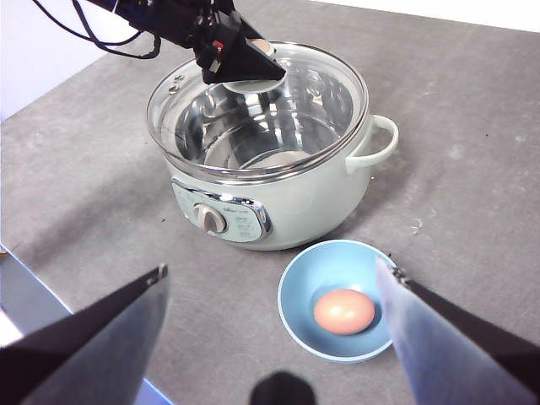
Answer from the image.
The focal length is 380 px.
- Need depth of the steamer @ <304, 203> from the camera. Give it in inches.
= 14.9
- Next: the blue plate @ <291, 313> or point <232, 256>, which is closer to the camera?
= blue plate @ <291, 313>
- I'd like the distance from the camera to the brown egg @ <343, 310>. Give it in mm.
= 364
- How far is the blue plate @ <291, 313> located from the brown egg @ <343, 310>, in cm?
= 5.0
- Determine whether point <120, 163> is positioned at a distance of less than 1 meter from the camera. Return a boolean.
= true
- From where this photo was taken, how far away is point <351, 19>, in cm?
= 77.7
